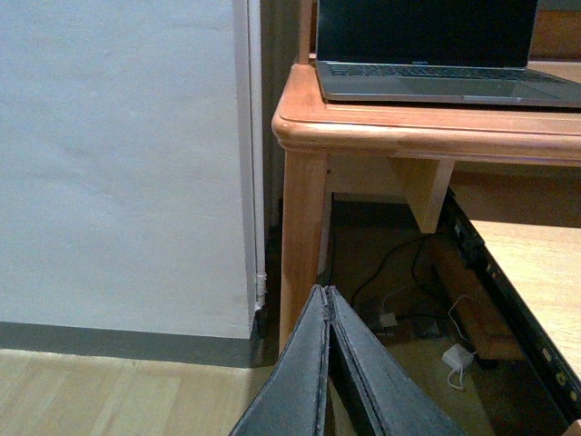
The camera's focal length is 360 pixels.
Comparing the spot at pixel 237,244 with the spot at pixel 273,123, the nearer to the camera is the spot at pixel 273,123.
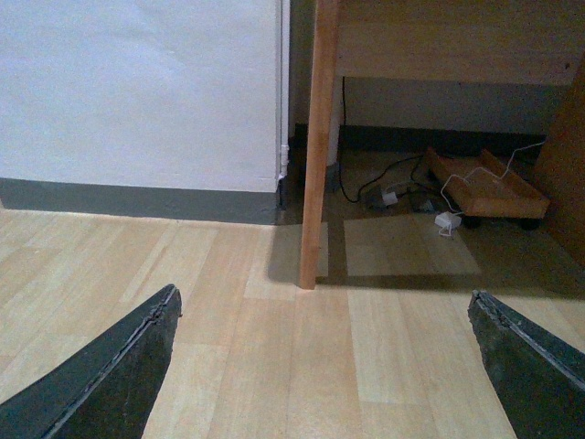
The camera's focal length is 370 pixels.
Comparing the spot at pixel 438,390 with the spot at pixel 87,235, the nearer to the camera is the spot at pixel 438,390.
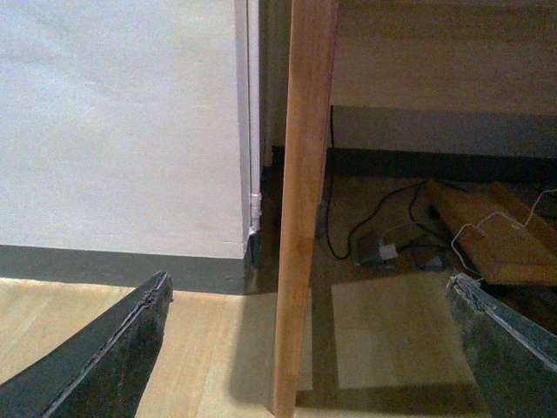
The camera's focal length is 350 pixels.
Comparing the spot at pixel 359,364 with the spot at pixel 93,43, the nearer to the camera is the spot at pixel 93,43.
